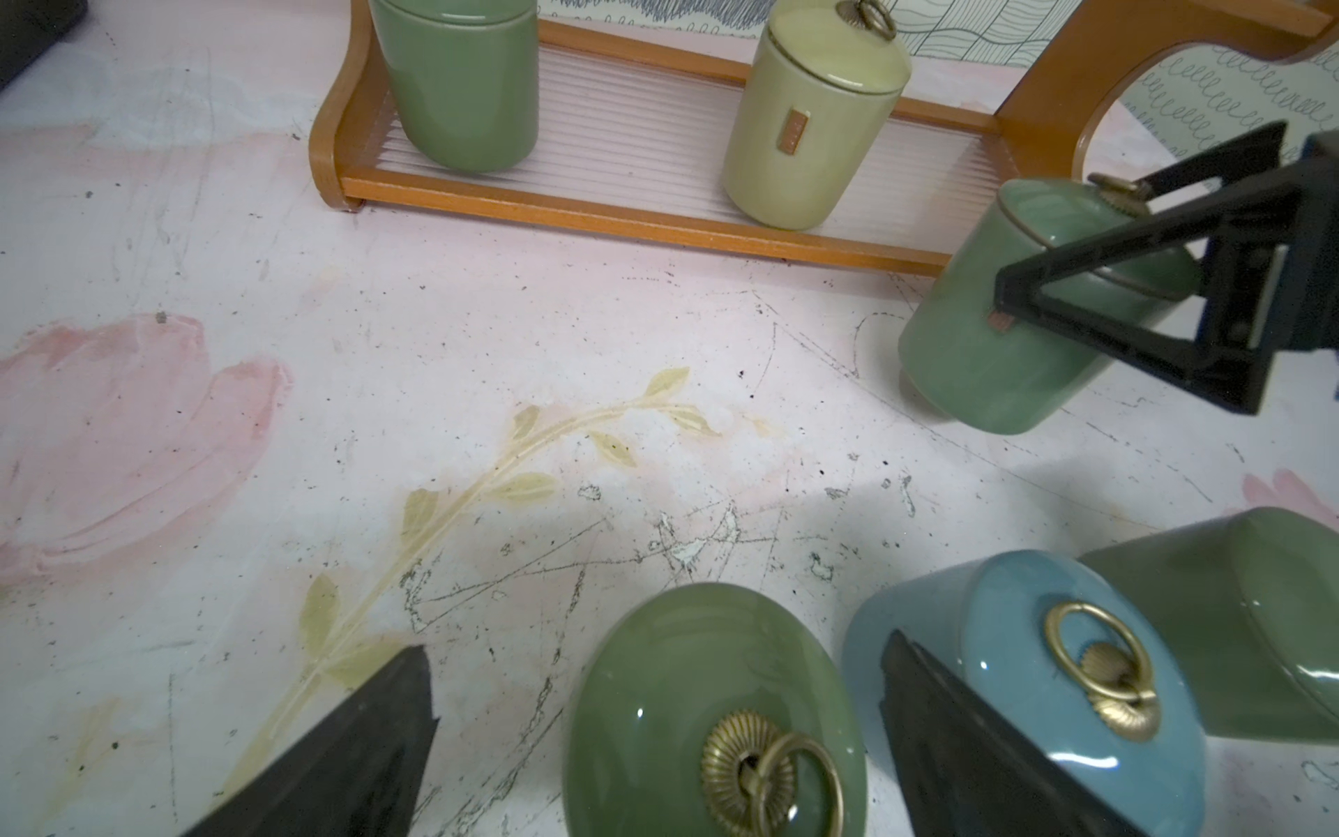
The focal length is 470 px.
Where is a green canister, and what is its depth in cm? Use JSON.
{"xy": [694, 674], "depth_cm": 11.2}
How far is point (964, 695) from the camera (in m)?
0.077
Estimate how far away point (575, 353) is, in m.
0.245
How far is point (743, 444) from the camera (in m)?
0.240
